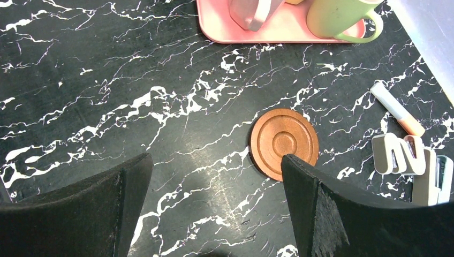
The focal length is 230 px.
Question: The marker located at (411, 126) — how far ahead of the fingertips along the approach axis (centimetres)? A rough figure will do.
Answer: around 17 centimetres

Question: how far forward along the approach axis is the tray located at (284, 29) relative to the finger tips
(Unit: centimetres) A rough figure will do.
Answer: around 30 centimetres

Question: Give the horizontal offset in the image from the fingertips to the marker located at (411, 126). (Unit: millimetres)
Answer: right by 328 millimetres

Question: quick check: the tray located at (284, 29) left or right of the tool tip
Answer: right

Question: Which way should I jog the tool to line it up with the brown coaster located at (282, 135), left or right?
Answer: right

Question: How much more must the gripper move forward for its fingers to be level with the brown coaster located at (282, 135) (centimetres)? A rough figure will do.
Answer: around 14 centimetres

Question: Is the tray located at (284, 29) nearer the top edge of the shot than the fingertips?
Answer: yes

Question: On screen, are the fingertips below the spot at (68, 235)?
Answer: no

